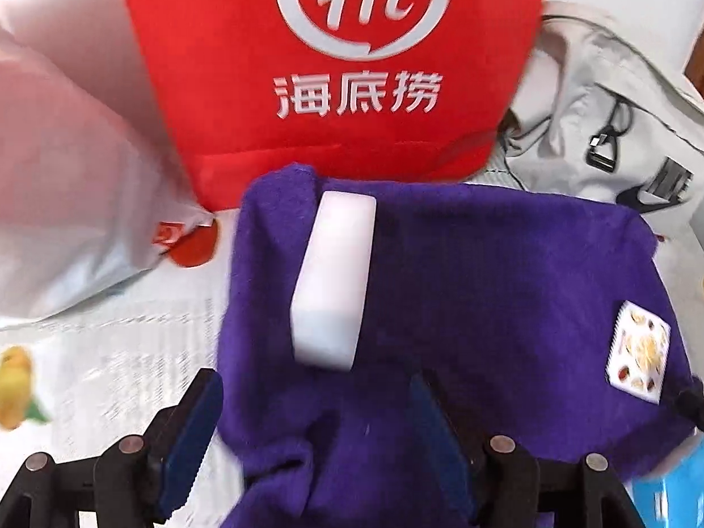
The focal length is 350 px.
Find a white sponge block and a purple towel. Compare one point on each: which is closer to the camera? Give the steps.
White sponge block: pixel (334, 283), depth ≈ 14.3 cm
Purple towel: pixel (493, 289), depth ≈ 21.2 cm
Compare the depths: 14.3 < 21.2
Closer: white sponge block
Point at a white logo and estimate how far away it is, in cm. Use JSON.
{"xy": [323, 34], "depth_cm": 13.7}
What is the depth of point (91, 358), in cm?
18.9
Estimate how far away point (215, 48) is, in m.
0.136
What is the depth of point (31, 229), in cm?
12.6
